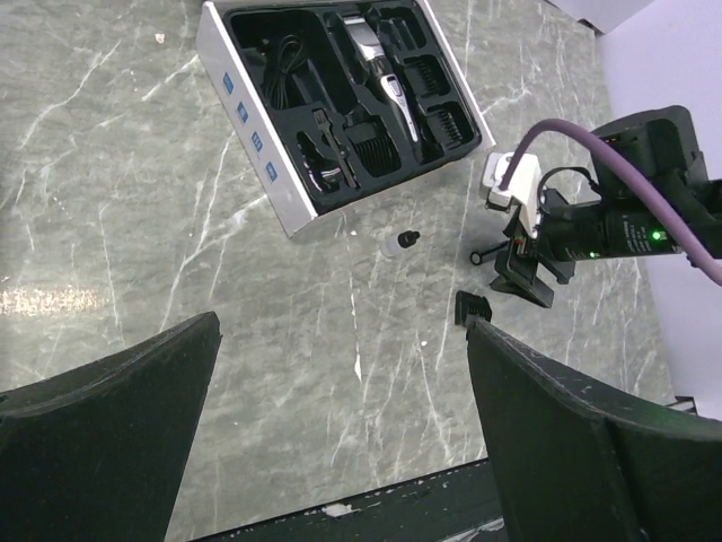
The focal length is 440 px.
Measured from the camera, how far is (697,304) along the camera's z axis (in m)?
0.735

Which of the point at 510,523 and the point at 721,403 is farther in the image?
the point at 721,403

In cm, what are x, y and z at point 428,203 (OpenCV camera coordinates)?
(8.3, -8.4, 53.1)

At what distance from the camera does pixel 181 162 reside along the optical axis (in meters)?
0.391

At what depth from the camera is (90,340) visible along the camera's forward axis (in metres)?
0.329

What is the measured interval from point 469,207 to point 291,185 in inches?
10.76

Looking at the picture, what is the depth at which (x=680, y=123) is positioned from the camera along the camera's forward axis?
1.071ft

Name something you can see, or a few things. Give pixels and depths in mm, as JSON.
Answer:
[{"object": "box", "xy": [243, 125], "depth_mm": 408}, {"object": "clipper", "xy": [377, 62], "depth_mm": 472}]

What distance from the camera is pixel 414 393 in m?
0.466

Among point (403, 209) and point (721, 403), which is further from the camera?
point (721, 403)

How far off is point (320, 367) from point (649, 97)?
801mm

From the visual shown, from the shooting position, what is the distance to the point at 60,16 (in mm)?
365

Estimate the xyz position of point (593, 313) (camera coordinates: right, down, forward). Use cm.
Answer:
(35.1, 5.9, 65.7)

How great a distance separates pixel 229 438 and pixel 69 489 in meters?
0.313

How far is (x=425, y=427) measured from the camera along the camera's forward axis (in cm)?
46.4

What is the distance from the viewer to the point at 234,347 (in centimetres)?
38.2

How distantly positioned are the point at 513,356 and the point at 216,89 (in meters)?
0.411

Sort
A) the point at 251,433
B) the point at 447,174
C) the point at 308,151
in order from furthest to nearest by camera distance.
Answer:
the point at 447,174
the point at 308,151
the point at 251,433
